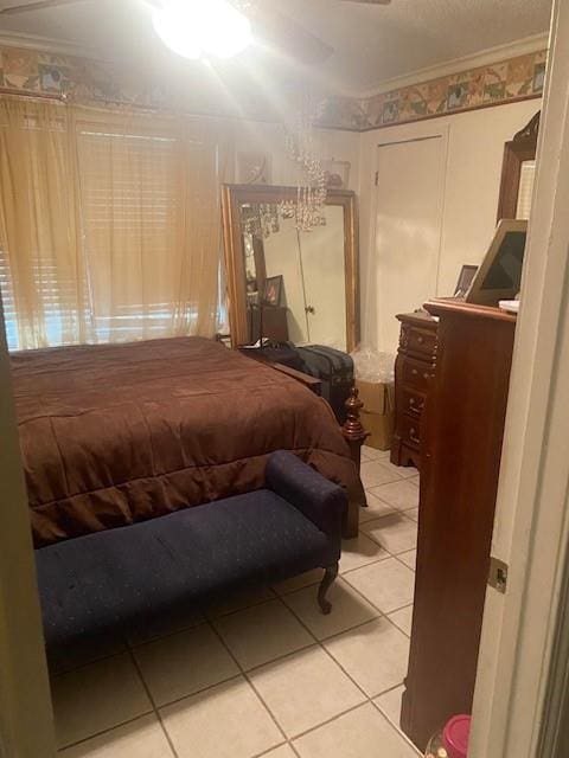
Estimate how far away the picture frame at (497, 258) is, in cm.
139.0
